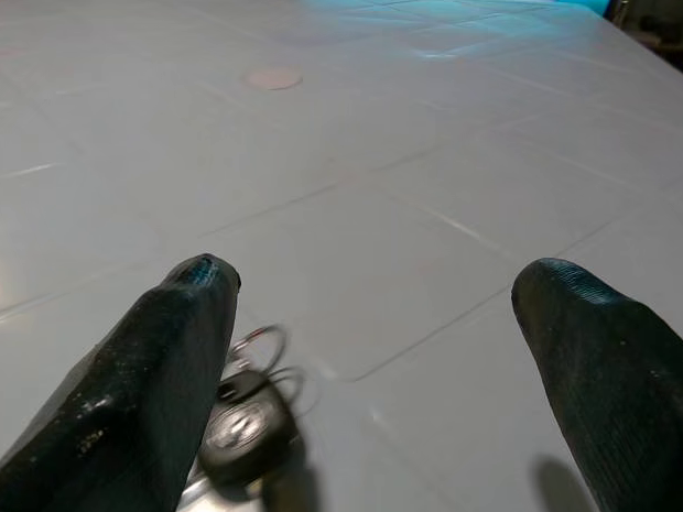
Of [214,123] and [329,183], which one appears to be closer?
[329,183]

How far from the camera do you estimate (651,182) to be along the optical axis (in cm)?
28.4

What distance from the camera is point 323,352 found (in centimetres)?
17.6

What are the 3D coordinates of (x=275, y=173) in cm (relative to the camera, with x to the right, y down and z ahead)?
(-4.0, -5.0, 27.2)

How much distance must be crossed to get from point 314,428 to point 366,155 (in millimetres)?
190

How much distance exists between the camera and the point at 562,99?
383 mm

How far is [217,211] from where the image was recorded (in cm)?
24.2

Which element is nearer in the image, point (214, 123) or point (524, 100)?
point (214, 123)

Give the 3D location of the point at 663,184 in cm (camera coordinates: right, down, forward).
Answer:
(20.5, -4.6, 28.4)

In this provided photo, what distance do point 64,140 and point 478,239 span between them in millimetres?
270

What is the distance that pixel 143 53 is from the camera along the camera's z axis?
0.42 meters

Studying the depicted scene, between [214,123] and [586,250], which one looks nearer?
[586,250]

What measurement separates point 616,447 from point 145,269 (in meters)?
0.19

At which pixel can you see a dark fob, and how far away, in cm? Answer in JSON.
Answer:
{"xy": [248, 426], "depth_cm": 14.2}

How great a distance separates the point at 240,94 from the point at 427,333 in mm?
263

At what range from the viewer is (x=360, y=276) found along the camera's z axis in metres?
0.21

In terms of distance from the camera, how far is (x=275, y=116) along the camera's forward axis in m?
0.33

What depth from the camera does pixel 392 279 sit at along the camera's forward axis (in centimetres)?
20.8
